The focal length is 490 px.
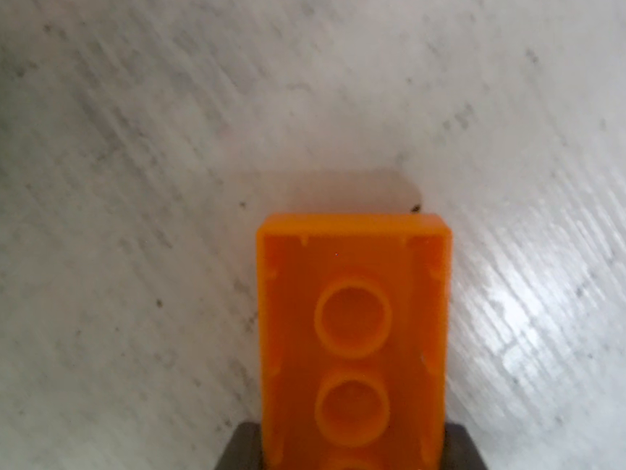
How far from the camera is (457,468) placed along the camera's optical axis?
0.08 m

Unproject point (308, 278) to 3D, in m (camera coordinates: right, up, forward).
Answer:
(0.000, -0.006, 0.082)

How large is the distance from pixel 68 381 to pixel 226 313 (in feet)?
0.11

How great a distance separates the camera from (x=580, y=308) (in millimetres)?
92

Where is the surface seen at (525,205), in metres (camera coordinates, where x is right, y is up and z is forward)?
(0.040, 0.005, 0.087)

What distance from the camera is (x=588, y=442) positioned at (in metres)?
0.10

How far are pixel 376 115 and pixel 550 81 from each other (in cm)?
3.1

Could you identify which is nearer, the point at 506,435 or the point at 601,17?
the point at 601,17

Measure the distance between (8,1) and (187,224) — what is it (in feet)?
0.15

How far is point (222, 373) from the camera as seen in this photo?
100 millimetres

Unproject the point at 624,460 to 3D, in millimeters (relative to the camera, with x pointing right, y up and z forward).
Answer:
(65, -43, 101)

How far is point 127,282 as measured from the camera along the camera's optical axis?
0.315 feet

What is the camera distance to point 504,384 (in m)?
0.10

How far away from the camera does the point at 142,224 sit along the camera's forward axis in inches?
3.65

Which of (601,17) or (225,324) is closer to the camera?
(601,17)

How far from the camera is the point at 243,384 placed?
0.330 ft

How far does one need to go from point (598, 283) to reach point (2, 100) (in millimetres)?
114

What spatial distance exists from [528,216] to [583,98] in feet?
0.07

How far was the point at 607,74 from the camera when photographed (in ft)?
0.26

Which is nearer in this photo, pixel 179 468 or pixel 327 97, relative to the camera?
pixel 327 97

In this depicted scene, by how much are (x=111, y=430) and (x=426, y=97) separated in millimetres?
87
